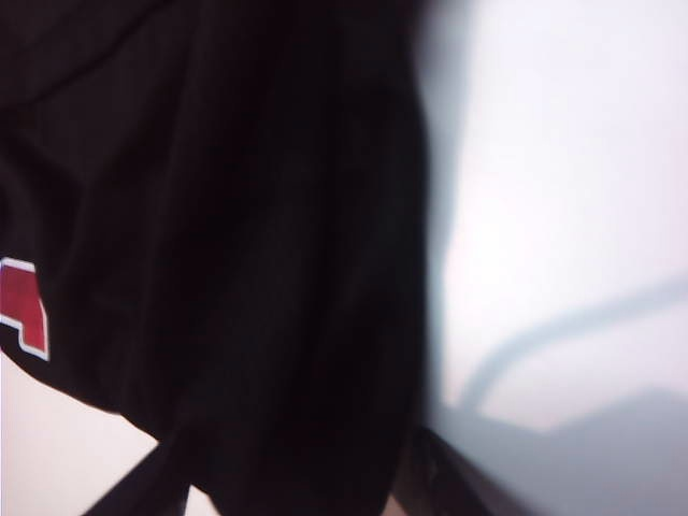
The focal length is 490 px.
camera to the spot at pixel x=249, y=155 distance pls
It's 113mm away.
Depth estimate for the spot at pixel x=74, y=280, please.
Estimated at 169mm.
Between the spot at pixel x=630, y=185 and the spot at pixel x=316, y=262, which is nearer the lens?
Closer: the spot at pixel x=630, y=185
